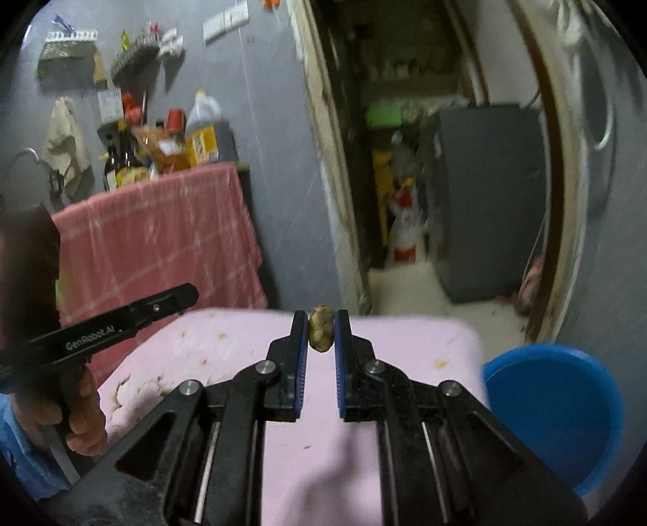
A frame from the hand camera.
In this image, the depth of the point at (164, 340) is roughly 0.3 meters.
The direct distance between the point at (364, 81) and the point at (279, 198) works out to 1.5 meters.
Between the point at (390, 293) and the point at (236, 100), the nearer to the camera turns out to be the point at (236, 100).
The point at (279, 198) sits 0.7 meters from the camera.
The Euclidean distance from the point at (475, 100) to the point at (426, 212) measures 0.9 meters.
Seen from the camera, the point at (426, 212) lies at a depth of 1.4 meters.
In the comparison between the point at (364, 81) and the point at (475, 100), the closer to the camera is the point at (475, 100).
